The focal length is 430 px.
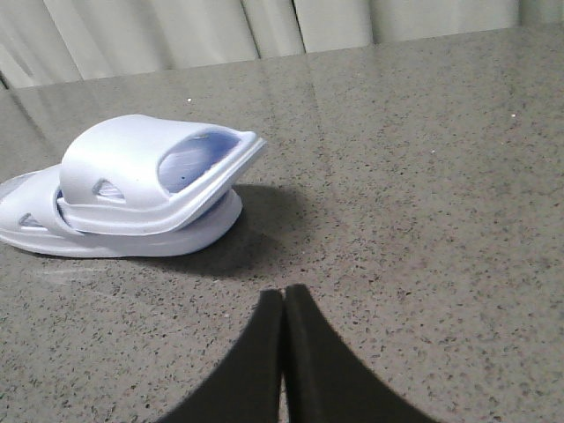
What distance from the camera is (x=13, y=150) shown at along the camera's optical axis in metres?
0.601

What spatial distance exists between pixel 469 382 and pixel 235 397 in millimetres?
166

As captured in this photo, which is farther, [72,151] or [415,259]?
[72,151]

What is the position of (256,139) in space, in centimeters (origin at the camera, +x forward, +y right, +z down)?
(28.0, -1.9, -4.1)

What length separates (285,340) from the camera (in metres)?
0.090

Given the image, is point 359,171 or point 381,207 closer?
point 381,207

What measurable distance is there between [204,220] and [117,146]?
0.075 meters

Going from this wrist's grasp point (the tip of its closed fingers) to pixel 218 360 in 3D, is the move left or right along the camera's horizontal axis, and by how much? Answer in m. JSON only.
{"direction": "left", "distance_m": 0.038}

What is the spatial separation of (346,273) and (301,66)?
37.9 centimetres

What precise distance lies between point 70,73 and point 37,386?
695 millimetres

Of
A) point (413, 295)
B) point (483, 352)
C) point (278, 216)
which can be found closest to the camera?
point (483, 352)

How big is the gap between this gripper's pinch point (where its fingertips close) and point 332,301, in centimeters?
13.9

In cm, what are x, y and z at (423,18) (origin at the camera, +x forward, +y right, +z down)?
(54.1, 17.2, -22.8)

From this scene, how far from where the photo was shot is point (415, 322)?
0.227 metres

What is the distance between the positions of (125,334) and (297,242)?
12.5 cm

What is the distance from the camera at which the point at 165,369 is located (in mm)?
245

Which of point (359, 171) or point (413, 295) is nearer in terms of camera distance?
point (413, 295)

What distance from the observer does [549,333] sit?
0.671ft

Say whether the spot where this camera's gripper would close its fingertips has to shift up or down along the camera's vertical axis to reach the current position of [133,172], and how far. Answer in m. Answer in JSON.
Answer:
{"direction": "up", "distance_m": 0.050}

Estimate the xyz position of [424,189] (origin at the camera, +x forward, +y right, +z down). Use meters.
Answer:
(0.310, 0.100, -0.009)

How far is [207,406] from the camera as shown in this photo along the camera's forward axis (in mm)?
65

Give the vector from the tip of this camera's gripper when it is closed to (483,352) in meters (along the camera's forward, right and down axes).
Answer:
(0.088, 0.093, 0.039)

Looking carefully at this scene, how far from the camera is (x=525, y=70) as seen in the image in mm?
410

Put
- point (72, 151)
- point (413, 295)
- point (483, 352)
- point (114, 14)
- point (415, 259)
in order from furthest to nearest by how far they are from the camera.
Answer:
1. point (114, 14)
2. point (72, 151)
3. point (415, 259)
4. point (413, 295)
5. point (483, 352)

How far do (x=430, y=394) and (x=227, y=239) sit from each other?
0.177 m

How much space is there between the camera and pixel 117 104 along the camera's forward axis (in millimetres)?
643

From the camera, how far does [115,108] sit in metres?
0.630
